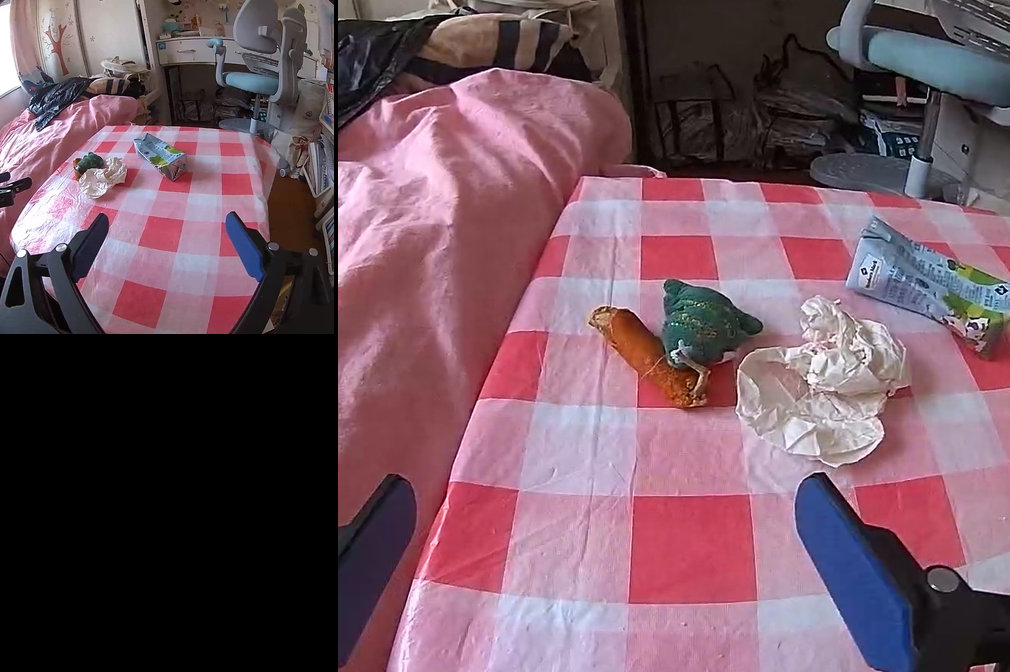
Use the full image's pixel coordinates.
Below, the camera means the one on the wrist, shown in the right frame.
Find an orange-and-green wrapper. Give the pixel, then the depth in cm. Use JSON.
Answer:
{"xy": [672, 339], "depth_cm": 26.3}

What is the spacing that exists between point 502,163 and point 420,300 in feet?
0.650

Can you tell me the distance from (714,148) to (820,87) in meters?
0.464

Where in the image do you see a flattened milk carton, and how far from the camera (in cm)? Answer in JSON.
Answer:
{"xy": [933, 286], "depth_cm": 29.1}

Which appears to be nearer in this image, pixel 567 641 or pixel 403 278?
pixel 567 641

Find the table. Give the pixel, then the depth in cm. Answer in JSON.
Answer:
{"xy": [684, 655], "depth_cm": 16.6}

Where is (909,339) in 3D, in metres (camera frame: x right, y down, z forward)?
(0.167, 0.002, 0.304)

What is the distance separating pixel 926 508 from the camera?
8.46 inches

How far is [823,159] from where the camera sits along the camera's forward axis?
42.90 inches

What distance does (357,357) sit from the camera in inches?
9.08

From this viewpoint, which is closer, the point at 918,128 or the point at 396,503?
the point at 396,503

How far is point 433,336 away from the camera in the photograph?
0.269 metres

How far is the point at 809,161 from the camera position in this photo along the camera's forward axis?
4.587 feet

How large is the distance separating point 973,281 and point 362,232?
1.507 feet

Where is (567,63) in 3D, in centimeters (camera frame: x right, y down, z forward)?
(-16.8, -47.6, 71.1)

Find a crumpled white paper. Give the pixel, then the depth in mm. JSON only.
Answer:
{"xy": [826, 381], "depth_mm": 249}

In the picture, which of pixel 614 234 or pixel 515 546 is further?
pixel 614 234

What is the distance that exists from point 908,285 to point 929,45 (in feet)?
1.975

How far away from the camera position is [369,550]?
7.6 cm

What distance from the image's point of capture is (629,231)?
1.259ft

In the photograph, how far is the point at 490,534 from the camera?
0.200 m
